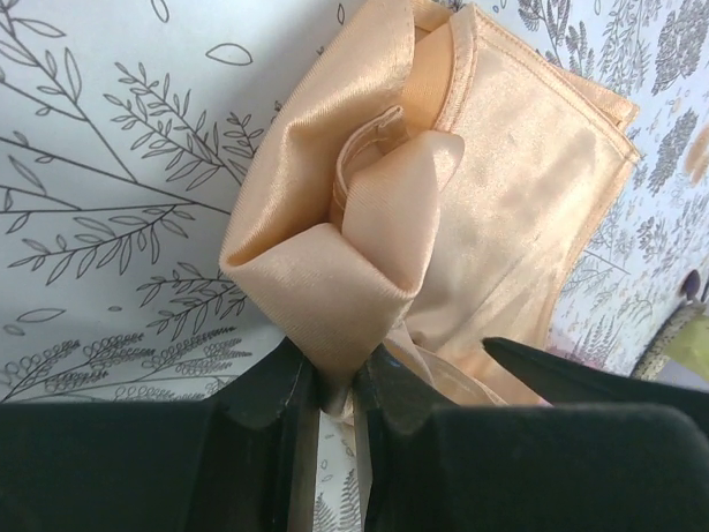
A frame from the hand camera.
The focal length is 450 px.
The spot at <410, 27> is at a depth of 5.0 in.
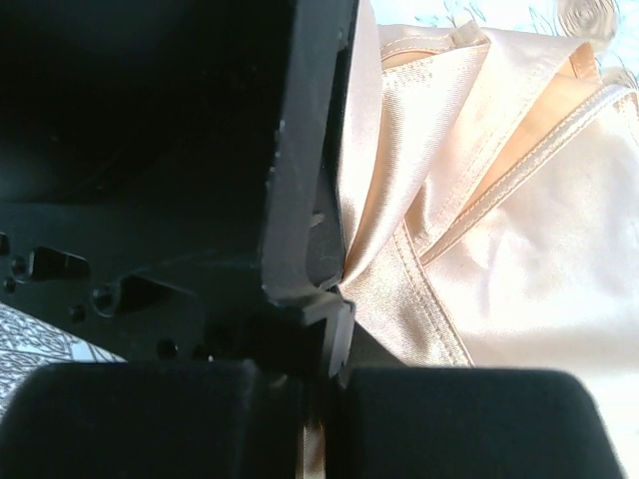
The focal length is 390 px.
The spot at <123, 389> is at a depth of 1.3 in.
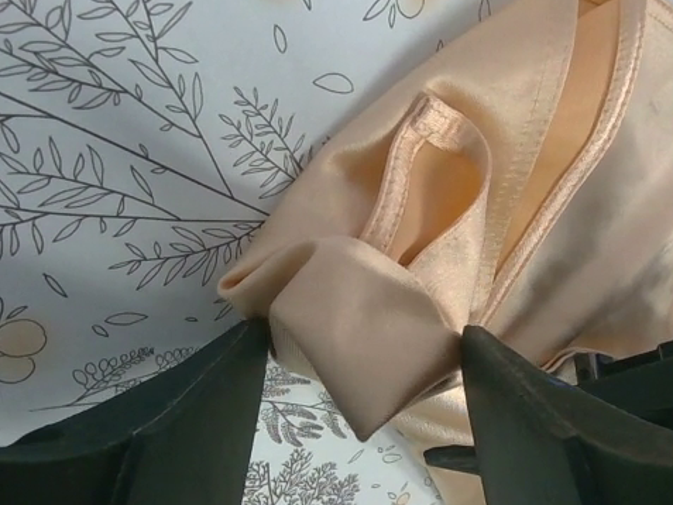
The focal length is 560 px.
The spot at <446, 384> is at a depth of 5.8 in.
